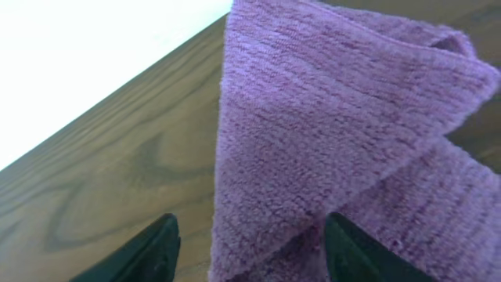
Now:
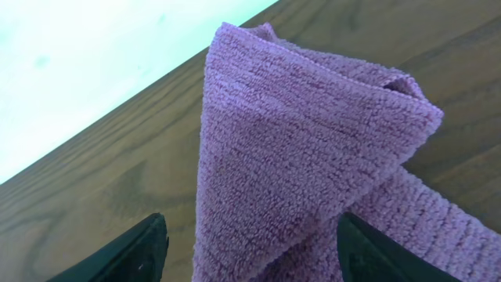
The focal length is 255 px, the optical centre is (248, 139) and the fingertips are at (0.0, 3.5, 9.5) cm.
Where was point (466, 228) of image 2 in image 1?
out of view
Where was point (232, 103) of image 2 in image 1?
[255, 65]
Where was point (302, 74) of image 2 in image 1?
[335, 32]
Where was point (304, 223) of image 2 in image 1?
[334, 195]
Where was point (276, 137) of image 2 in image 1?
[304, 103]
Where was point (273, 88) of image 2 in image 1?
[302, 48]
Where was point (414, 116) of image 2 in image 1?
[466, 78]
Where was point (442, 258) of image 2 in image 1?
[492, 238]
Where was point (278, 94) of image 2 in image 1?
[307, 55]
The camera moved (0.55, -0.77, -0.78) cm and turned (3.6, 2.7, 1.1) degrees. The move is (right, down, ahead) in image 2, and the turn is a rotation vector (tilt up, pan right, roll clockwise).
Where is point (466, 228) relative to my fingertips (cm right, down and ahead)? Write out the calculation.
Same point in image 1: out of view, so can't triangulate
Estimated depth ≈ 9.6 cm
Right of the camera ≈ 8.4 cm
Down from the camera ≈ 3.4 cm
From the fingertips = (right, down, depth) - fingertips = (8.4, 3.4, 9.6) - (0.0, 3.5, 9.5) = (8.4, -0.1, 0.1) cm
If I closed now, would that point be between the fingertips? no
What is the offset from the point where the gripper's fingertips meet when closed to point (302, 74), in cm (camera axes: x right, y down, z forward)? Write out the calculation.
Same point in image 1: (335, 32)
Lens distortion: small
Without the rotation = (335, 32) rotated by (-3.6, -2.7, -1.1) degrees = (318, 50)
Shift in y = 50 - 74 = -24 px
Pixels from centre = 50 - 139 = -89 px
Depth = (focal length · move down - pixels from centre · move ahead) / shift = (255 · (-0.77) - (-89) · (-0.78)) / (-24) = (-196.35 - 69.42) / (-24) = -265.77 / (-24) = 11.1 cm
Right of the camera = (x - centre x) · depth / focal length = (302 - 248) · 11.1 / 255 = 2.4 cm
Down from the camera = (y - centre y) · depth / focal length = (74 - 139) · 11.1 / 255 = -2.8 cm
From the fingertips = (right, down, depth) - fingertips = (2.4, -2.8, 11.1) - (0.0, 3.5, 9.5) = (2.4, -6.3, 1.6) cm
If I closed now, would that point be between the fingertips? no
